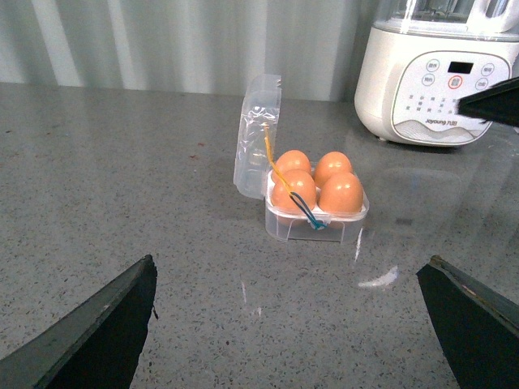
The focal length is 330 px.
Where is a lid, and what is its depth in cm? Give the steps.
Pixel: (262, 101)
Edges: (238, 132), (274, 138)
Size in pixels = √((274 - 238)² + (138 - 132)²) = 36 px
True size ≈ 3.0 cm
Distance from the camera = focal length × true size / size in pixels = 330 × 3.0 / 36 = 27.5 cm
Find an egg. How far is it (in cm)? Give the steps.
Pixel: (341, 190)
Edges: (320, 192), (362, 192)
Size in pixels = 362 - 320 = 42 px
True size ≈ 3.9 cm
Distance from the camera = focal length × true size / size in pixels = 330 × 3.9 / 42 = 30.6 cm
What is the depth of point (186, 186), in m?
0.396
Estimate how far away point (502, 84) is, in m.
0.197
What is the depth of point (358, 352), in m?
0.222
